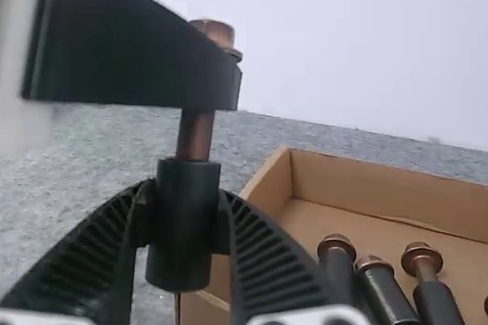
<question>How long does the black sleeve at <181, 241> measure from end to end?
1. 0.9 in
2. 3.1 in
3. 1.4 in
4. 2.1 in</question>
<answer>3</answer>
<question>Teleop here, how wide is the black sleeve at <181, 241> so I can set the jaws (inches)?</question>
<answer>0.7 in</answer>
